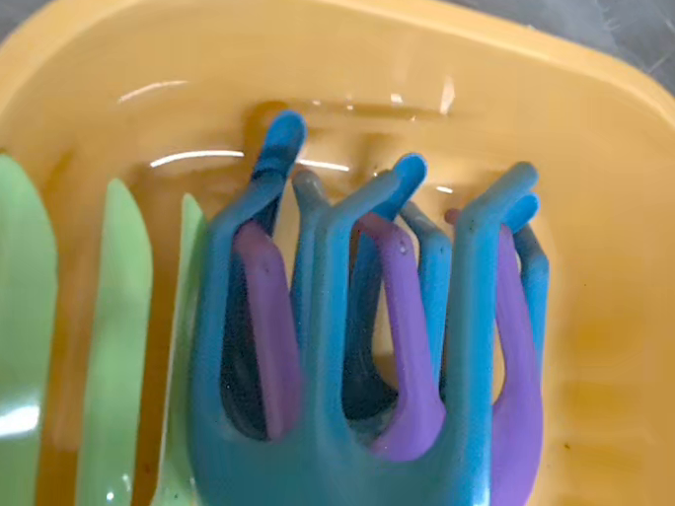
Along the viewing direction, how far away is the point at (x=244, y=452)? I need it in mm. 131 millimetres.
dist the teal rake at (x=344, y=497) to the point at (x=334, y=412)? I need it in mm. 15 millimetres.
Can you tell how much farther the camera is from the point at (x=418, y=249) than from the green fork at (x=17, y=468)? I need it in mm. 58 millimetres.
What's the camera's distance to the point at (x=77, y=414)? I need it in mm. 124 millimetres.
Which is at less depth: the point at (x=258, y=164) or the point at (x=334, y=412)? The point at (x=334, y=412).
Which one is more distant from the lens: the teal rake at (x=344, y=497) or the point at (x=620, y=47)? The point at (x=620, y=47).
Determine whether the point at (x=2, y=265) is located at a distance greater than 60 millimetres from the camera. Yes.
